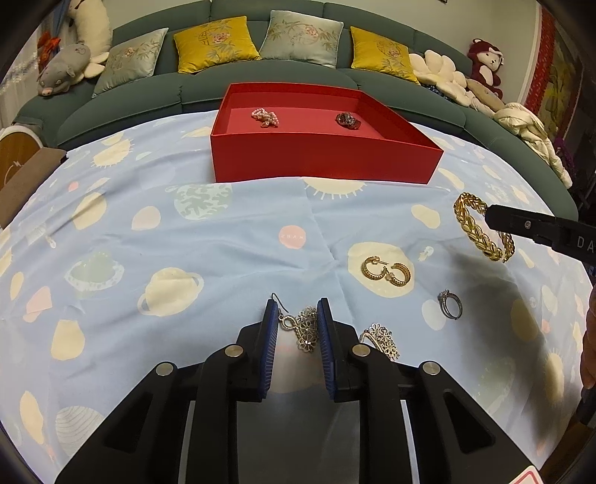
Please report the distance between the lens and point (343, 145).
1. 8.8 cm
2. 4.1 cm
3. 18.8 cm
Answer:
3
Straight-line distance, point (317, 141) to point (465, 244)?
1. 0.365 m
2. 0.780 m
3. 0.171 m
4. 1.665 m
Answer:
3
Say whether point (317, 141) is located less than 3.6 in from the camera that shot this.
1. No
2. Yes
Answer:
1
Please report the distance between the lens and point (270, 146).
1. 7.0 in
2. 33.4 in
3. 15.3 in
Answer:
1
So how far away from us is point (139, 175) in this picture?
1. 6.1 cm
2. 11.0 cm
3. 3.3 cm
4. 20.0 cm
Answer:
4
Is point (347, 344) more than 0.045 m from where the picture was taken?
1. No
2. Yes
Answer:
2
